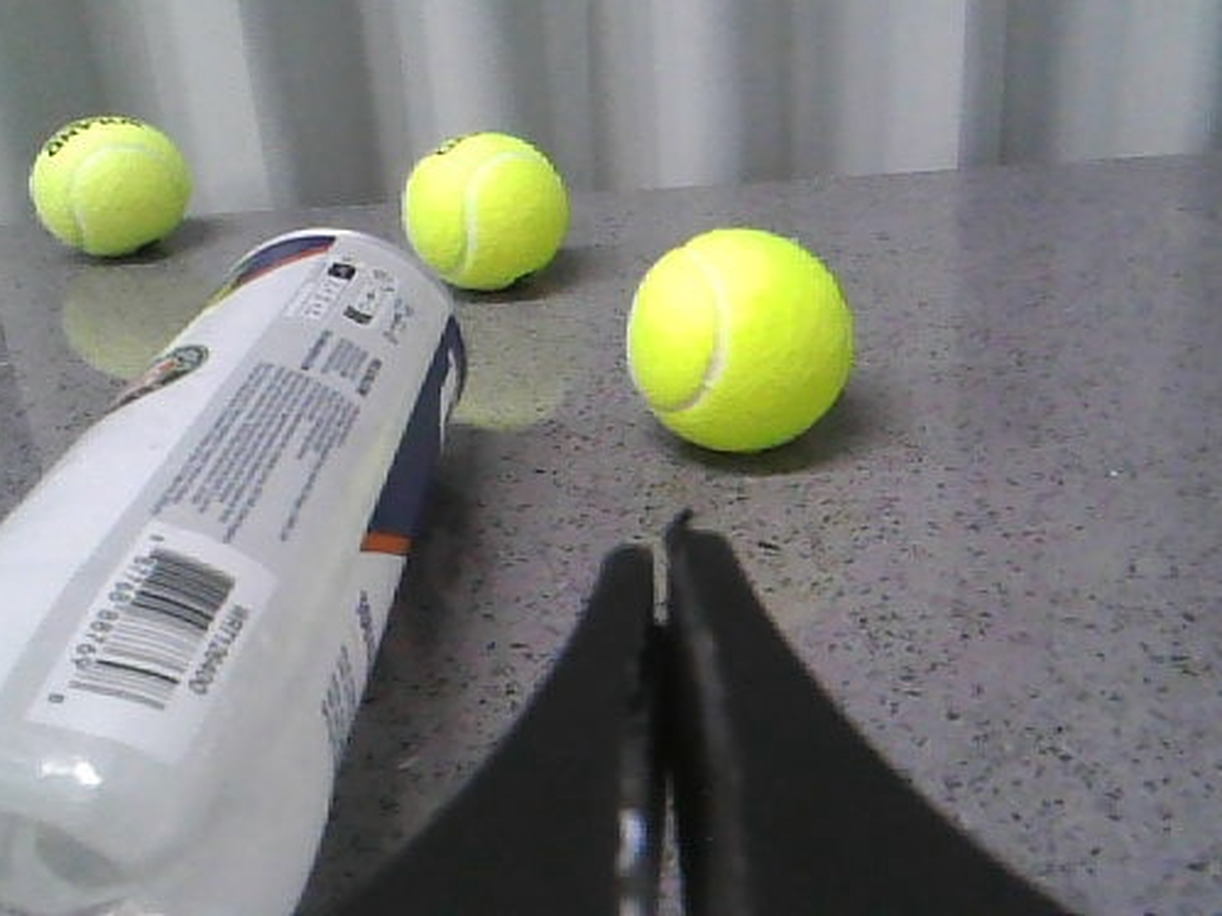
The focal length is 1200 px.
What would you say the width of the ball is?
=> I'd say 0.067 m.
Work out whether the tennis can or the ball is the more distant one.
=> The ball.
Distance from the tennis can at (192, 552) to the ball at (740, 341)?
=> About 0.170 m, straight-line.
